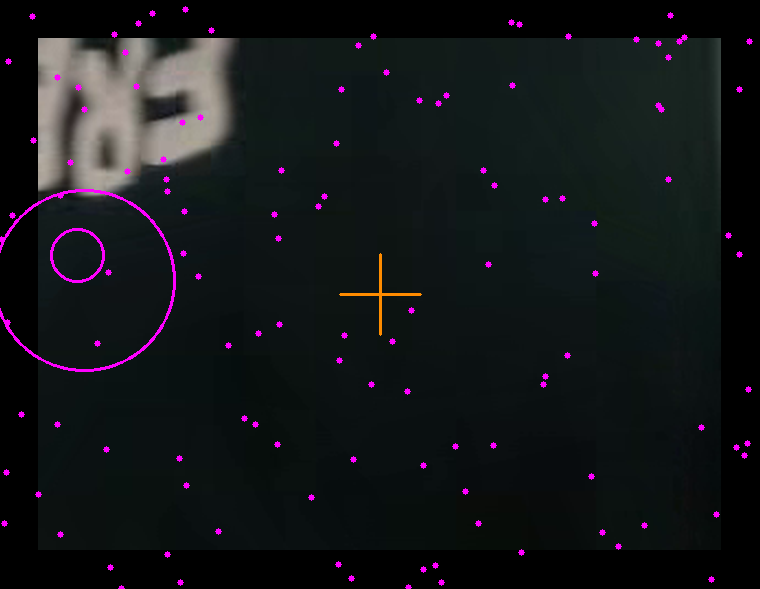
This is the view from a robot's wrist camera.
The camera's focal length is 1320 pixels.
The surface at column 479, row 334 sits 299 mm from the camera.
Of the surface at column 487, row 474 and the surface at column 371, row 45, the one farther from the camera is the surface at column 371, row 45.
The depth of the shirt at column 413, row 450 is 306 mm.
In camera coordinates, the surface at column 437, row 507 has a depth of 297 mm.
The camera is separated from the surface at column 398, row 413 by 311 mm.
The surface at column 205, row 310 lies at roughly 367 mm from the camera.
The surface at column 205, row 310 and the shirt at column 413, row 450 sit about 88 mm from each other.
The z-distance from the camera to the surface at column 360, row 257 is 329 mm.
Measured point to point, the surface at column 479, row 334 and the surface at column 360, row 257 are 45 mm apart.
